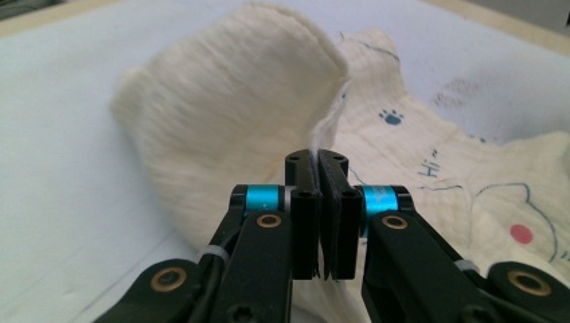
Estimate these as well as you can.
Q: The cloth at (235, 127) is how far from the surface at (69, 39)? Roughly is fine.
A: 20 centimetres
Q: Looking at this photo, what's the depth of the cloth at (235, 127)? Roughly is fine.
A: 13 centimetres
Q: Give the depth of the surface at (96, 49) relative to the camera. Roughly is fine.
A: 23 centimetres
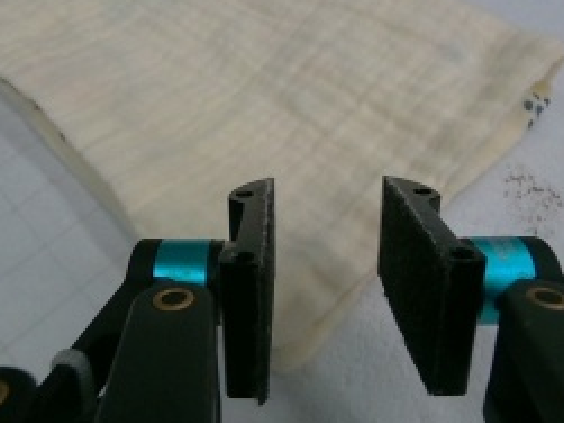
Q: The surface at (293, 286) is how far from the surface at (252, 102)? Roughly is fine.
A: 7 centimetres
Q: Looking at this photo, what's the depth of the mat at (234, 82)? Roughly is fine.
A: 18 centimetres
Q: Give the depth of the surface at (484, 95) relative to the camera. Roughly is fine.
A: 15 centimetres
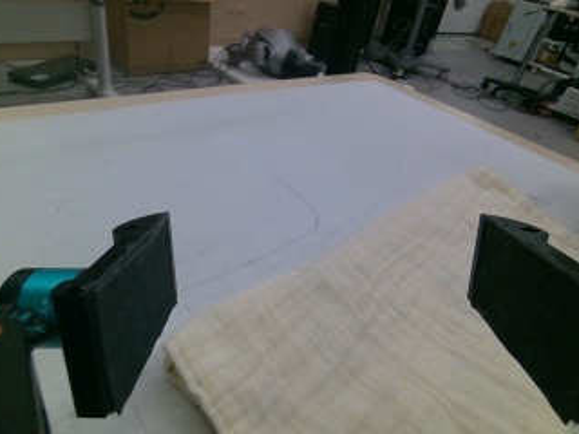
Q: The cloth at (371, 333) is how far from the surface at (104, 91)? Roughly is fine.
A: 194 centimetres
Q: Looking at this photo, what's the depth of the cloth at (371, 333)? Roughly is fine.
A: 20 centimetres
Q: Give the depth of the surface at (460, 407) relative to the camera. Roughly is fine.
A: 18 centimetres
